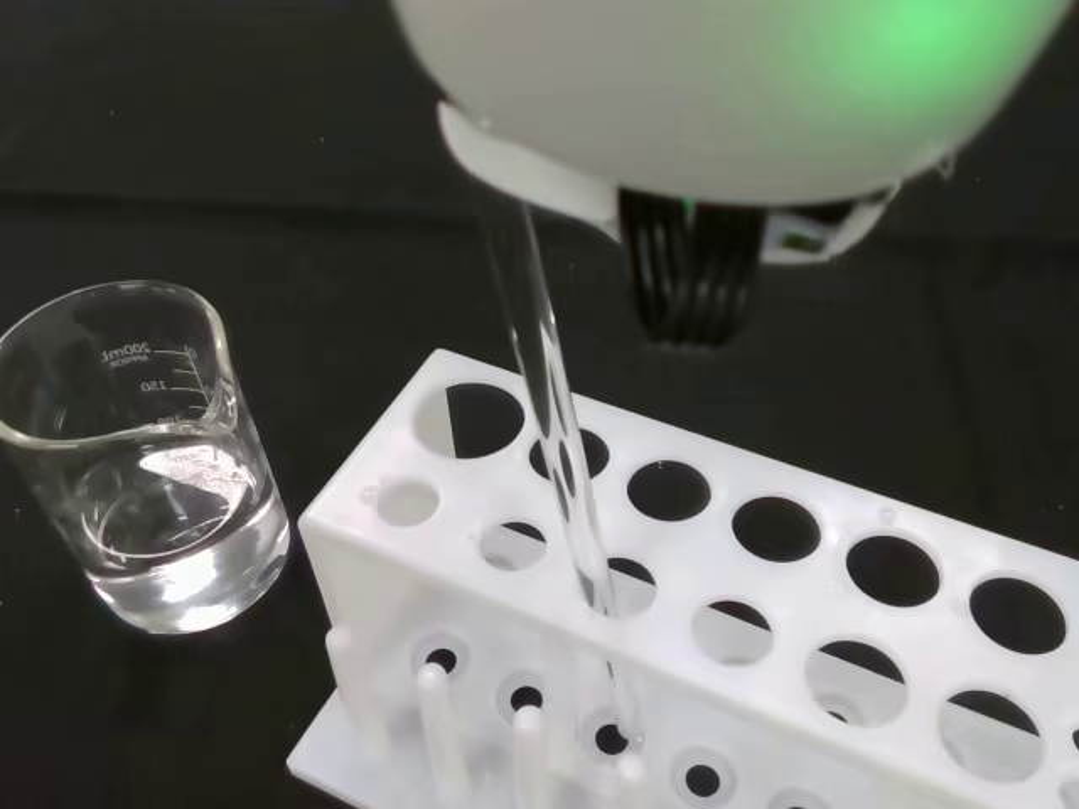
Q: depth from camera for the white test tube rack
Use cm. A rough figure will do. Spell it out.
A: twenty-four centimetres
